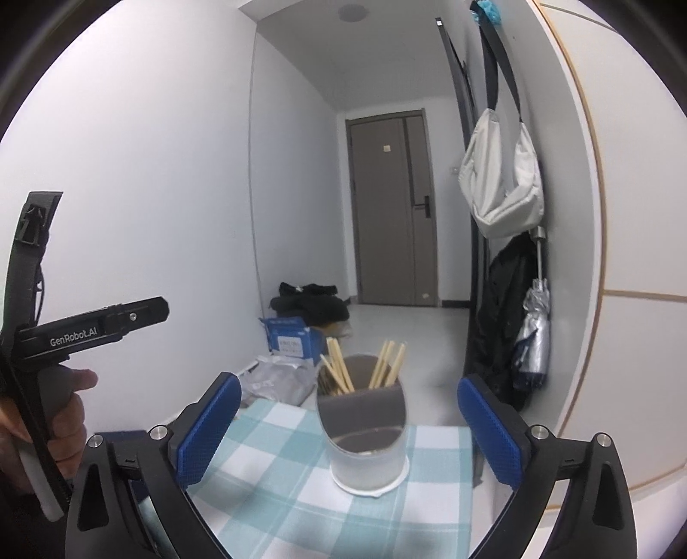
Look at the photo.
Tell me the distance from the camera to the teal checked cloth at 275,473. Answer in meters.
0.34 m

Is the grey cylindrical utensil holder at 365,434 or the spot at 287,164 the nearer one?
the grey cylindrical utensil holder at 365,434

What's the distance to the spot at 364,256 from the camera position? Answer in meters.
2.72 m

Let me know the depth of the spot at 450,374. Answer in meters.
1.33 m

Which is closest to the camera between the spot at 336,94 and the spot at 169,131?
the spot at 169,131

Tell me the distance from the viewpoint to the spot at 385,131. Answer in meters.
2.28 m

